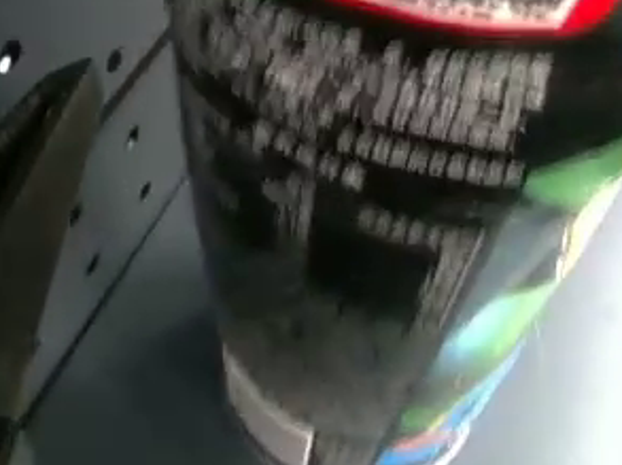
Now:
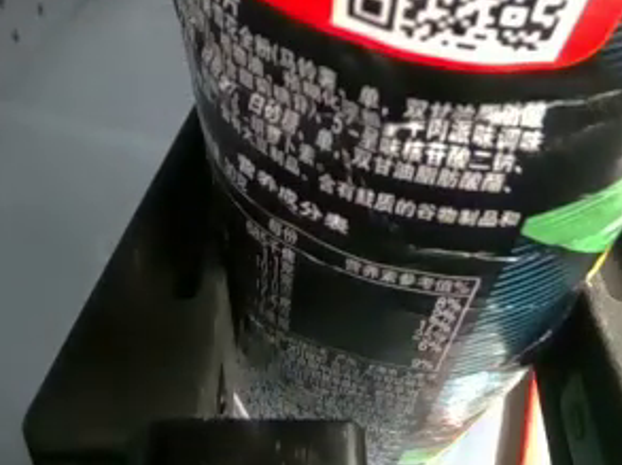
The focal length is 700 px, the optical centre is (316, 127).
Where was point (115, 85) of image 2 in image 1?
hidden
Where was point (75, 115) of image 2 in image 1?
hidden
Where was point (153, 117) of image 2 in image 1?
hidden
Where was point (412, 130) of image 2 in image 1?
moved
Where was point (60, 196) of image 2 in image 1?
hidden
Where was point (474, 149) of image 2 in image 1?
moved
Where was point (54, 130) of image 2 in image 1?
hidden
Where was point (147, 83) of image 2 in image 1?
hidden
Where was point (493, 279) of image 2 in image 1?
on the gripper
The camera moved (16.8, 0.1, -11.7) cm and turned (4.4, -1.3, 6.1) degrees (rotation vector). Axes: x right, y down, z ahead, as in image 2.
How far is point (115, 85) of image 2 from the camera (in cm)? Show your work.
Same point in image 1: hidden, so can't triangulate
Depth by eye ~ 36.7 cm
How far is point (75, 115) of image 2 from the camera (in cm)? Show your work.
Same point in image 1: hidden, so can't triangulate
Depth by eye ~ 35.0 cm
